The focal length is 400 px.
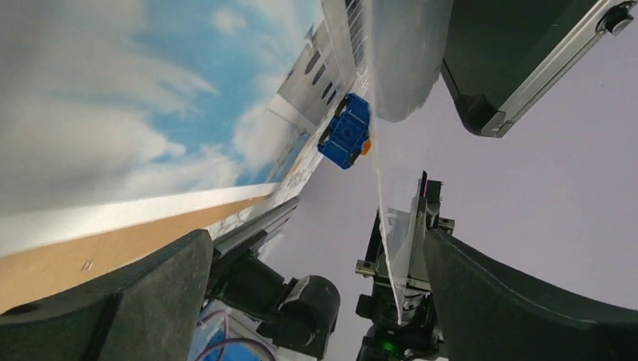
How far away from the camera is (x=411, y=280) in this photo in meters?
0.339

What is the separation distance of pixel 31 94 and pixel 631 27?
864 millimetres

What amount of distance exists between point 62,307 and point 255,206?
0.346m

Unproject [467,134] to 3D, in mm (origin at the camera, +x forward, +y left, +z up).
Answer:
(734, -277, 85)

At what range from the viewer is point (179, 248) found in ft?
0.380

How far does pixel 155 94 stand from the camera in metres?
0.135

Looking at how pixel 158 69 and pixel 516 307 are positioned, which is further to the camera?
pixel 158 69

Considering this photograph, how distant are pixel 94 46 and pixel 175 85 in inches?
1.70

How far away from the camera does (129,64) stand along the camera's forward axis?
0.116 m

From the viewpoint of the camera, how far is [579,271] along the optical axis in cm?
72.3

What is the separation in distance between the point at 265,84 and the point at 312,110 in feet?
0.489

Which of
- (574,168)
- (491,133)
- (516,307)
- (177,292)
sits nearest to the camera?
(516,307)

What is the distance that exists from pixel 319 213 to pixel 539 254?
0.424 meters

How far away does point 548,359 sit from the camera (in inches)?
2.60

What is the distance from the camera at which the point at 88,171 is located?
0.422 ft

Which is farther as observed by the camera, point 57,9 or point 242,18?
point 242,18

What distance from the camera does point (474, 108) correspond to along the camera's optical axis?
426 millimetres

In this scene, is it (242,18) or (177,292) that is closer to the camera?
(177,292)

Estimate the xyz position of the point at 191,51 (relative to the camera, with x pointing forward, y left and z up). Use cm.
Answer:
(13.8, 4.5, 4.5)

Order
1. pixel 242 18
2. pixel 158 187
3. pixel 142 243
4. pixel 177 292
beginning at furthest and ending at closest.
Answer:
pixel 142 243
pixel 158 187
pixel 242 18
pixel 177 292

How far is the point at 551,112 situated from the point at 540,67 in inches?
15.73

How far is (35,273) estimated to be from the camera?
136 mm

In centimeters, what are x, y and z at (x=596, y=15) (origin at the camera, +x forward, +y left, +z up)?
(32.2, -23.0, 13.7)
